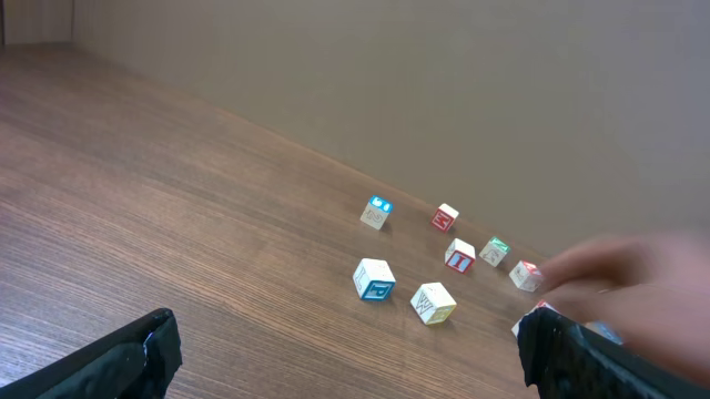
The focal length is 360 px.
Is point (276, 245) or is point (672, 82) the farther one from the camera?
Answer: point (672, 82)
Guess how far point (448, 47) is from the lens.
Answer: 20.6 inches
Along the viewing direction, how far away is point (345, 204)?
Answer: 20.3 inches
